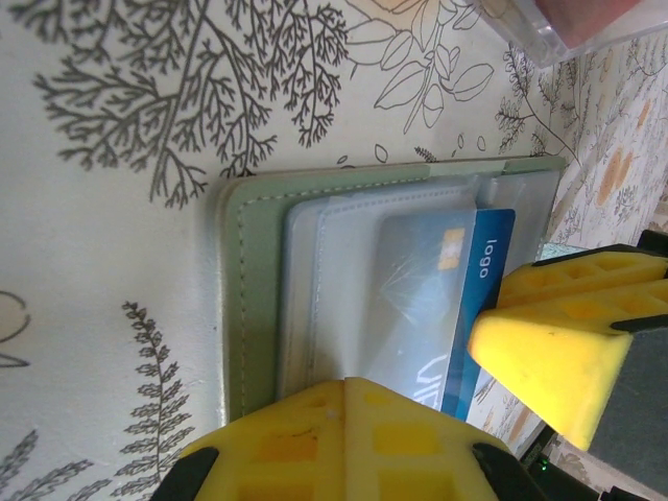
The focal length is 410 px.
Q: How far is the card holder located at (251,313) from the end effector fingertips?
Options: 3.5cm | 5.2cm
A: 3.5cm
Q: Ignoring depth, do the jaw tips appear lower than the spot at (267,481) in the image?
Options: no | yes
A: no
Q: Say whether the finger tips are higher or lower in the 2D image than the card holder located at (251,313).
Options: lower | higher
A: lower
